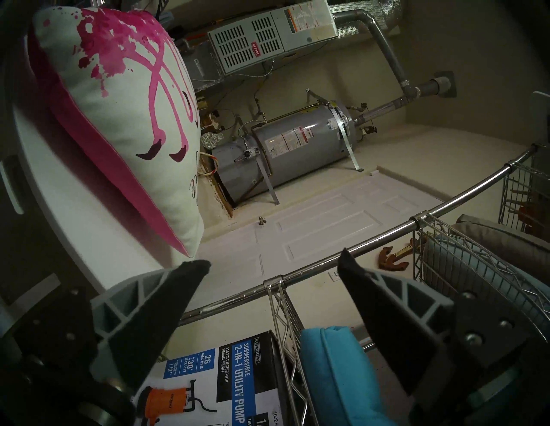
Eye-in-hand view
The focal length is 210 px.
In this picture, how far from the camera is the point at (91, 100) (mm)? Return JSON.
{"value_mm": 195}
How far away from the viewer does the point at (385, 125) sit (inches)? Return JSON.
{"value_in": 101.2}
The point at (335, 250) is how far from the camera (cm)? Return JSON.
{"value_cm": 121.4}
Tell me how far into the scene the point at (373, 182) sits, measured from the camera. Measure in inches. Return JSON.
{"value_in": 68.4}
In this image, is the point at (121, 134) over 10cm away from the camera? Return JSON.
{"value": true}
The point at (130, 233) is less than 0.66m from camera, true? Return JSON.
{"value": true}
